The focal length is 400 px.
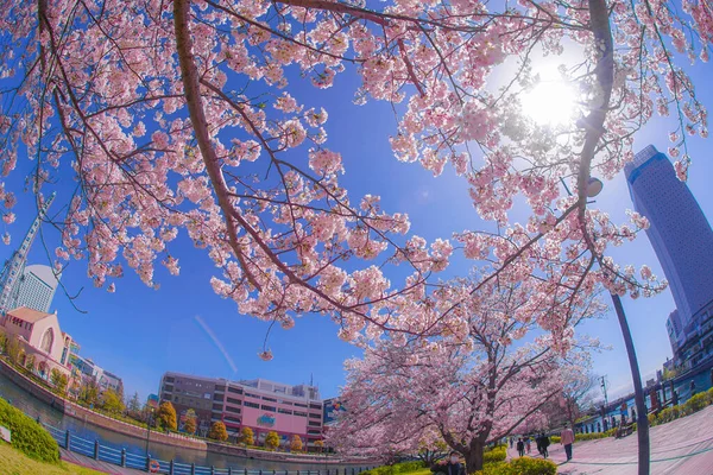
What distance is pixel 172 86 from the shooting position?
5.48 m

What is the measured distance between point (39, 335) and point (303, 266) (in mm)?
63699

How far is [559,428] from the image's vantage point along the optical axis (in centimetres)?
4372

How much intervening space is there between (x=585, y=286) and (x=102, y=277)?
7463 mm

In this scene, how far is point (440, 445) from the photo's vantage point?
16.2 metres

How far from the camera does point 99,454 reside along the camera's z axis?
41.7ft

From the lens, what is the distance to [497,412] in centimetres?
1042

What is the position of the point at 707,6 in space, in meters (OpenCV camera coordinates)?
(2.57, -1.69, 2.92)

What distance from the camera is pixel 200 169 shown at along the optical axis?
204 inches

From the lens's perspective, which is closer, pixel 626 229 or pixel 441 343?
pixel 626 229

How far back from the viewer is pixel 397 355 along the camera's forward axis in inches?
437

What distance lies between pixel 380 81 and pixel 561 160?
6.32 ft

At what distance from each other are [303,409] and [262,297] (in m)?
80.2

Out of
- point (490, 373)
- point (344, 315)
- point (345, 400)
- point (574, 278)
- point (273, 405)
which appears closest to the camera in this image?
point (344, 315)

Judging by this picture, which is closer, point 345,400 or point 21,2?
point 21,2

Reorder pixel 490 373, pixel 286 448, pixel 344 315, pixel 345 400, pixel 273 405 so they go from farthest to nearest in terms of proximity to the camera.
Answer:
1. pixel 273 405
2. pixel 286 448
3. pixel 345 400
4. pixel 490 373
5. pixel 344 315

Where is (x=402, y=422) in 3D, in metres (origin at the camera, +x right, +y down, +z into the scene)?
(1.21, 4.87, 10.52)

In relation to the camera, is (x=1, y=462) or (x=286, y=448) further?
(x=286, y=448)

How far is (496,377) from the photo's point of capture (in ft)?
34.5

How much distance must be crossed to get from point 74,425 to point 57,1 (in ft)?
112

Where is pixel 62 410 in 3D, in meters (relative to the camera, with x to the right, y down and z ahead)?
(-23.47, 13.80, 31.88)

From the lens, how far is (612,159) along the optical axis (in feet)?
16.9

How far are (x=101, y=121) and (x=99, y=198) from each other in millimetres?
1153
